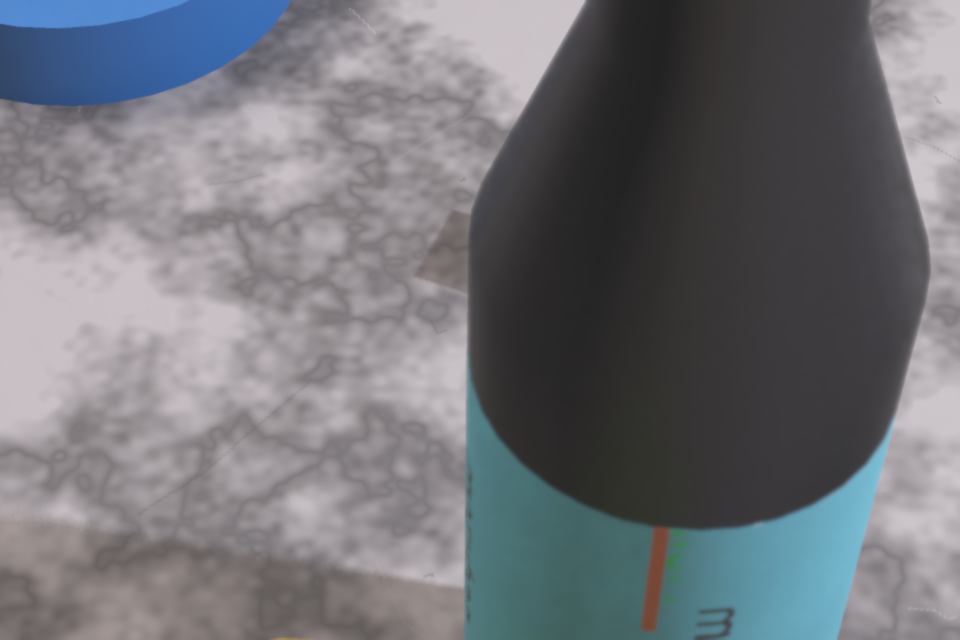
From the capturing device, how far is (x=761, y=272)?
0.242m

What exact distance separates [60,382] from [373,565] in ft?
0.262

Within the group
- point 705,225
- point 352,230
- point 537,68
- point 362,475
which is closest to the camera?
point 705,225

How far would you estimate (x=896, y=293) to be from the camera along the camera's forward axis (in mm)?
256

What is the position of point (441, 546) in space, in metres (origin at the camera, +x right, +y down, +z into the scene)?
(-0.007, 0.044, 0.406)

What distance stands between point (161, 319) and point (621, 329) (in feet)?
0.695

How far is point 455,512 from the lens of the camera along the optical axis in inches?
16.17

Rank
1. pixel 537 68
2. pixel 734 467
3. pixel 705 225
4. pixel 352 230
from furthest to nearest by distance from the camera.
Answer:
pixel 537 68 → pixel 352 230 → pixel 734 467 → pixel 705 225

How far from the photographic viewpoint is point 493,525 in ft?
0.966

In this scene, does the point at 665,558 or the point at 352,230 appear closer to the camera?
the point at 665,558

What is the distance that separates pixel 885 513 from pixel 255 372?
0.132m

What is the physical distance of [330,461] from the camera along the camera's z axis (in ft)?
1.373

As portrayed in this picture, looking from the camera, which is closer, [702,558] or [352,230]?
[702,558]

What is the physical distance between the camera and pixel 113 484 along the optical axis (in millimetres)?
414

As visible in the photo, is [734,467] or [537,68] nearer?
[734,467]

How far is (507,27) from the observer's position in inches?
19.83

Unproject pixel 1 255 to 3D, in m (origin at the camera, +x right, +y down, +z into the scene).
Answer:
(-0.104, -0.014, 0.454)

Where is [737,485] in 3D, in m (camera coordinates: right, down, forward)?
(0.032, 0.021, 0.262)

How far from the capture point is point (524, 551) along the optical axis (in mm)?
289

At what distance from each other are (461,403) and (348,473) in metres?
0.029

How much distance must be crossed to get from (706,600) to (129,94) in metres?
0.249

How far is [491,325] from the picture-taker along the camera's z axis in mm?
264

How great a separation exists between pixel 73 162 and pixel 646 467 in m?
0.246
